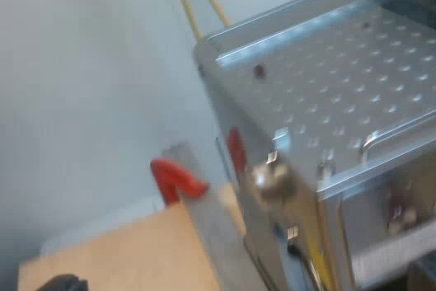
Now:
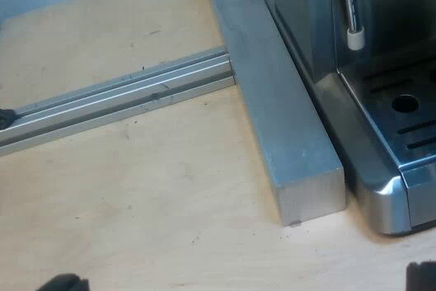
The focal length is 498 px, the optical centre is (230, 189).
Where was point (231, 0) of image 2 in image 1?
[221, 251]
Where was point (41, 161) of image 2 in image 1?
out of view
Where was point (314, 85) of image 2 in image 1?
out of view
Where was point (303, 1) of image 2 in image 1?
[284, 282]
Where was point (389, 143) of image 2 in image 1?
out of view
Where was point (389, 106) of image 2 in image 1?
out of view
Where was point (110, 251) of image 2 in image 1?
out of view
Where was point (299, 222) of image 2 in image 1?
out of view
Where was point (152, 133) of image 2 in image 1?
out of view
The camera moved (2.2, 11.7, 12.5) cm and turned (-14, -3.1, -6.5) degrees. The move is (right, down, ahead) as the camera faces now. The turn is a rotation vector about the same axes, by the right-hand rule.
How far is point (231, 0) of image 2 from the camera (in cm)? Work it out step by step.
In image 1: (221, 251)
Lens distortion: small
With the camera's turn undone = (221, 251) rotated by (14, 3.1, 6.5) degrees = (248, 129)
Disparity in y = 129 − 0 = 129 px
Pixels from centre = 129 − 189 = -60 px
Depth = (focal length × move down − pixels from centre × move ahead) ÷ disparity = (498 × 11.7 − (-60) × 12.5) ÷ 129 = (5826.6 − (-750)) ÷ 129 = 6576.6 ÷ 129 = 51.0 cm
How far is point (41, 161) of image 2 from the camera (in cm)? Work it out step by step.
In image 1: out of view, so can't triangulate
Depth ≈ 49.2 cm
